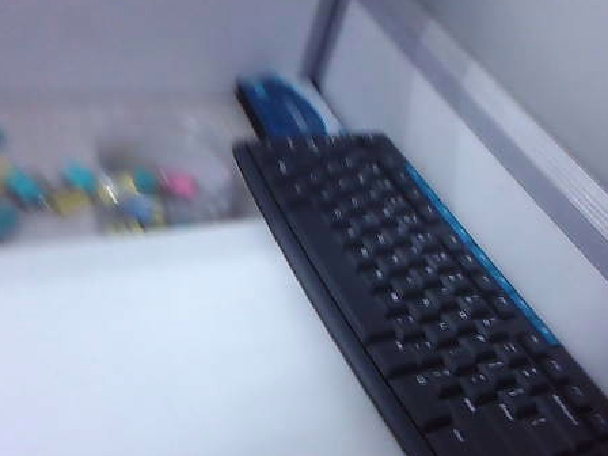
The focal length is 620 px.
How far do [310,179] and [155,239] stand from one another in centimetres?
11.8

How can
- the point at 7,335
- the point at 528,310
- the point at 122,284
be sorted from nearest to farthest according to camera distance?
the point at 7,335, the point at 122,284, the point at 528,310

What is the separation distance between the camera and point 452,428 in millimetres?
322

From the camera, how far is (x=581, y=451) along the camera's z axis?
32.9 cm

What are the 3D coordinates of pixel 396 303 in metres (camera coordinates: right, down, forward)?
(0.057, 0.046, 0.378)

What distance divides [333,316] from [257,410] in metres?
0.07

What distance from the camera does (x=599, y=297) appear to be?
1.242ft

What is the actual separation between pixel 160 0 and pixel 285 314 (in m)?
0.30

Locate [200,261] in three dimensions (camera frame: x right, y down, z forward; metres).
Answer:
(-0.067, 0.021, 0.397)

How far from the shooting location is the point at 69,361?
32.5 cm

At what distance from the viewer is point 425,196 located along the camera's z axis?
46.9cm

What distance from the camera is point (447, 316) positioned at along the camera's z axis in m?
0.38

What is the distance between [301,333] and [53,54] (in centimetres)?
32.2

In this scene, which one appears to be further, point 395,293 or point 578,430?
point 395,293

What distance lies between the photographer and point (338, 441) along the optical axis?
330mm

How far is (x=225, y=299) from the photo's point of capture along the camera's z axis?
38.1 centimetres

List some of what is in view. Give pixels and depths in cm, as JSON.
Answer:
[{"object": "black keyboard", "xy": [433, 353], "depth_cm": 35.5}]

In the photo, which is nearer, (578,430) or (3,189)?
(578,430)
